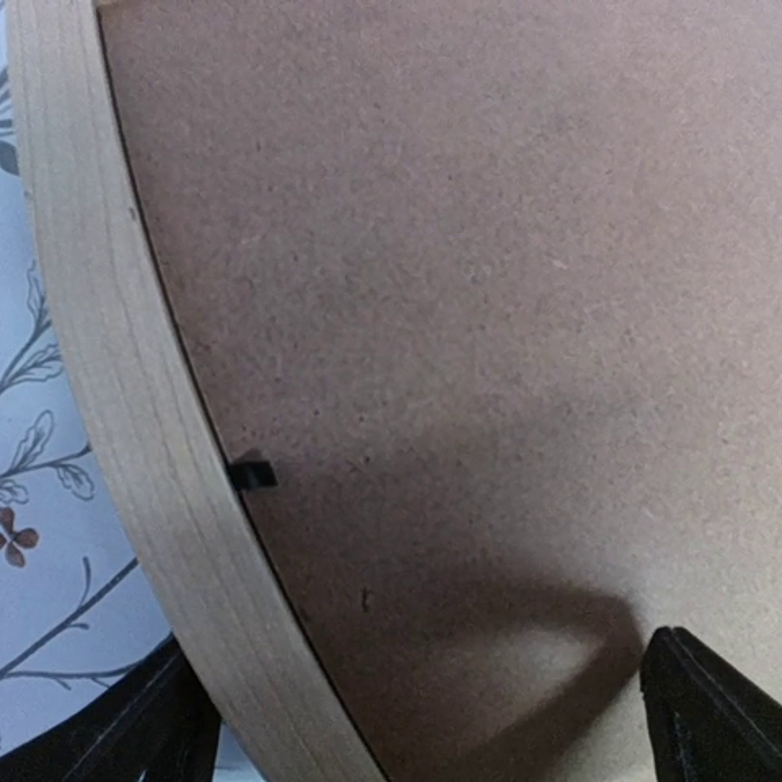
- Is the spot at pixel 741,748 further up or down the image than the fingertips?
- Down
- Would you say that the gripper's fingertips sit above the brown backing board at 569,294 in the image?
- No
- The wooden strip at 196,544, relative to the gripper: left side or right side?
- Left
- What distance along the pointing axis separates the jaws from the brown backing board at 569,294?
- 3.6 centimeters
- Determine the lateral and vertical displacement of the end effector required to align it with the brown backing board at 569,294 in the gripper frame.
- 2.5 centimeters right / 5.9 centimeters up
